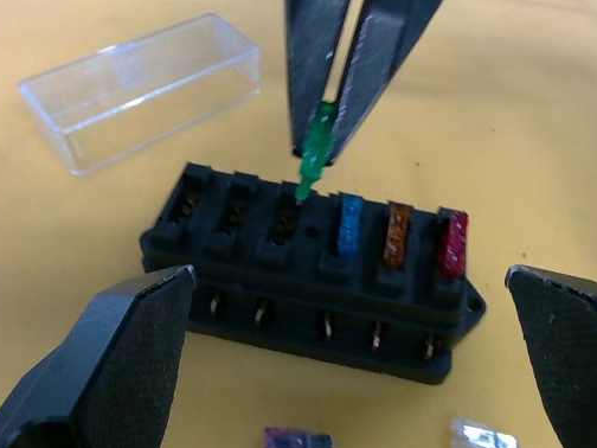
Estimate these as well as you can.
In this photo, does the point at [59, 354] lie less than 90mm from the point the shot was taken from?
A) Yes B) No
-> A
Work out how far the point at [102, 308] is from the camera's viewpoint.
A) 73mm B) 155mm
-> A
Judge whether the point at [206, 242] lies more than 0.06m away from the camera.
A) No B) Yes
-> B
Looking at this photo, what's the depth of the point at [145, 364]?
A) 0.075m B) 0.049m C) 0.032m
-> A
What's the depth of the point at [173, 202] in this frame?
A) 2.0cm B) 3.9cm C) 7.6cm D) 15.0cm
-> D
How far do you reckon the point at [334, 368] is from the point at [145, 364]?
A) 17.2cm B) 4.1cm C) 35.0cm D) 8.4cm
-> D
